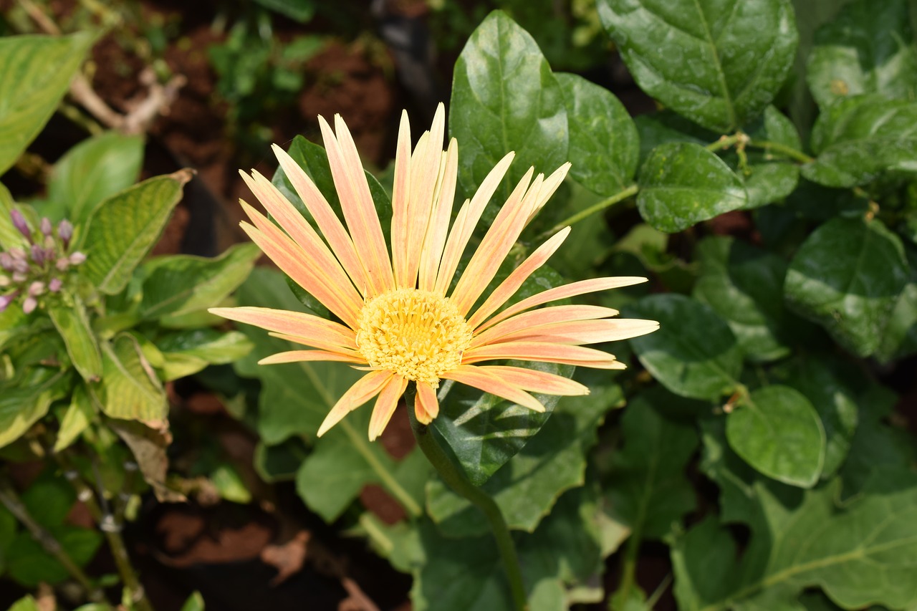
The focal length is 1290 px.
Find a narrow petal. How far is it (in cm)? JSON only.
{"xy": [357, 205], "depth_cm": 26.3}
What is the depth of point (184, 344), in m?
0.345
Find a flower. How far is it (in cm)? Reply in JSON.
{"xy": [419, 281], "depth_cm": 28.1}
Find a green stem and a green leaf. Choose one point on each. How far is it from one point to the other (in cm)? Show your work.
Green stem: pixel (474, 497), depth ≈ 27.8 cm
Green leaf: pixel (505, 107), depth ≈ 28.5 cm
Difference across the image ≈ 8.6 cm
Depth difference = 28.5 - 27.8 = 0.7 cm
Straight-line distance = √(difference across the image² + depth difference²) = √(8.6² + 0.7²) = 8.6 cm
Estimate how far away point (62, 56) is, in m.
0.339
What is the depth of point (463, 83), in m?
0.284
